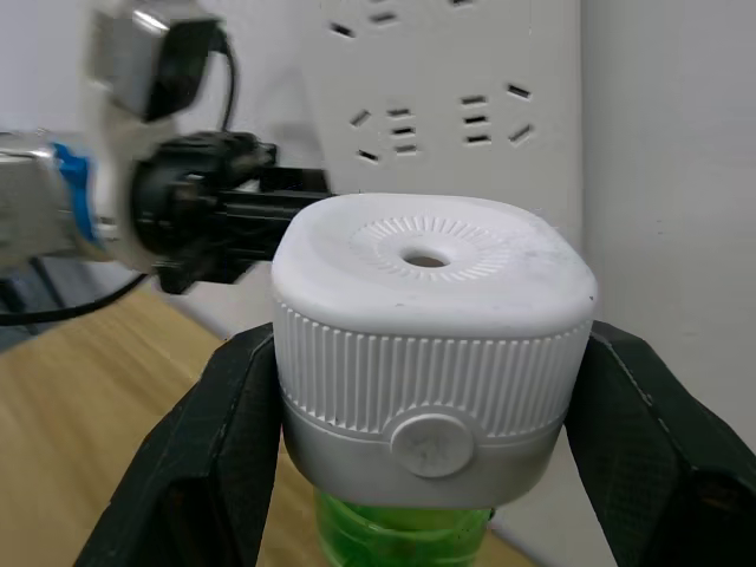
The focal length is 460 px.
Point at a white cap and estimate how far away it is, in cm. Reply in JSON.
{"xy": [434, 315], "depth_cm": 6.5}
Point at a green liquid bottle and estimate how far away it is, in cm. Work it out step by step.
Pixel: (360, 536)
Edge pixels: (319, 528), (480, 546)
Apparent size = √((480 − 319)² + (546 − 528)²) = 162 px
Real size ≈ 3.3 cm
Distance = focal length × real size ÷ apparent size = 460 × 3.3 ÷ 162 = 9.4 cm
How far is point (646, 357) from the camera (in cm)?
7.5
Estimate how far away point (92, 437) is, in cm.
40.4
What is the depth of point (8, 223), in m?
0.180
